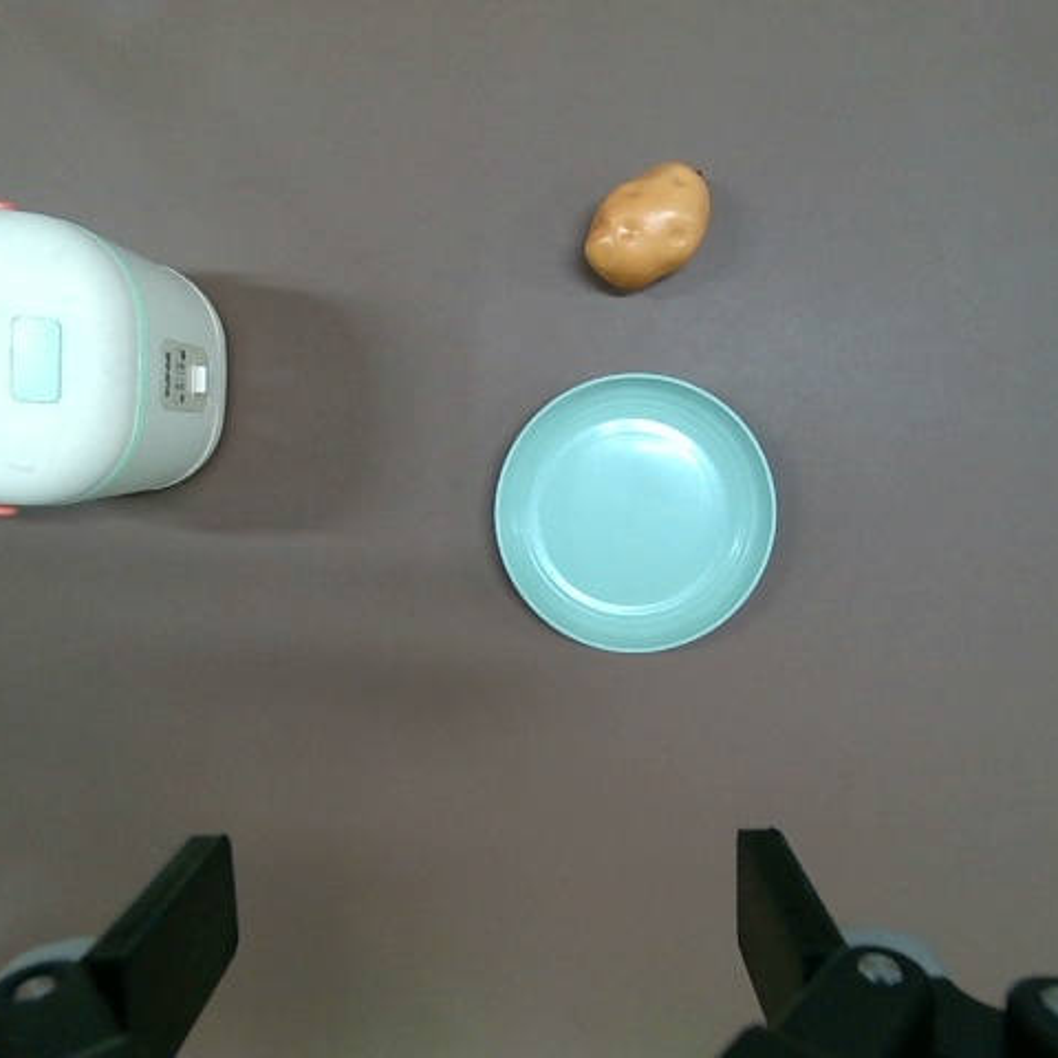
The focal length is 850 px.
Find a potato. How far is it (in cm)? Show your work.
Location: (653, 221)
Edges: (589, 259), (708, 195)
Apparent span = √((708 - 589)² + (259 - 195)²) = 135 px
Real span ≈ 8.7 cm
Depth = focal length × real span / apparent span = 850 × 8.7 / 135 = 54.8 cm
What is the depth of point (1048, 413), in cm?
60.3
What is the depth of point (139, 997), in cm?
10.8
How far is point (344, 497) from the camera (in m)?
0.630
